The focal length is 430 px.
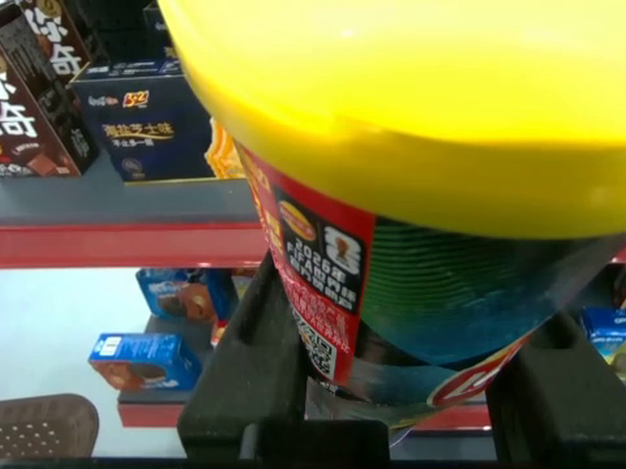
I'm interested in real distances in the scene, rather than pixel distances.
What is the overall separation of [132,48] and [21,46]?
0.205 m

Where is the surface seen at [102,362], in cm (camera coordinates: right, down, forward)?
(-31.4, 19.3, 68.2)

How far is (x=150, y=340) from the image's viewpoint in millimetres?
679

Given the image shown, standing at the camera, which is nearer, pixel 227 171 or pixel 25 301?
pixel 227 171

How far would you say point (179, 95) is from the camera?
0.349m

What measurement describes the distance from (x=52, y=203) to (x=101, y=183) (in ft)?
0.142

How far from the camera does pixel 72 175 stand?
17.21 inches

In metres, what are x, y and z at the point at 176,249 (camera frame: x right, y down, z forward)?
(-0.118, 0.013, 0.392)

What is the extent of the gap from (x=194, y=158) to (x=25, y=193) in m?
0.169

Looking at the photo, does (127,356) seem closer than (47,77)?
No

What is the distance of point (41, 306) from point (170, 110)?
1.251 m

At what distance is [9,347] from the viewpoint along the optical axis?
1.274 meters

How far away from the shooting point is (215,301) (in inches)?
29.04

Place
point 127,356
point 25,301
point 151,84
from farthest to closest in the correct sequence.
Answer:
point 25,301
point 127,356
point 151,84

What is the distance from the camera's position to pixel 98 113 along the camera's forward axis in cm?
36.6

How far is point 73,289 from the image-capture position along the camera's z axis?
1.390 m

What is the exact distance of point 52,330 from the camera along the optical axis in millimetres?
1293

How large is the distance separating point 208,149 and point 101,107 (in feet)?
0.279

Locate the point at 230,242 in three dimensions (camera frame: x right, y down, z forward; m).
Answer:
(-0.070, 0.007, 0.382)

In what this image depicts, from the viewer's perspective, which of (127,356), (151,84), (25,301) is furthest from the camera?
(25,301)

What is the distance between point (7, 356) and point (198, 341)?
0.832m

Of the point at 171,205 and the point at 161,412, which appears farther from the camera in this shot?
the point at 161,412

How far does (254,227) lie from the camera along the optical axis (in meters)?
0.371
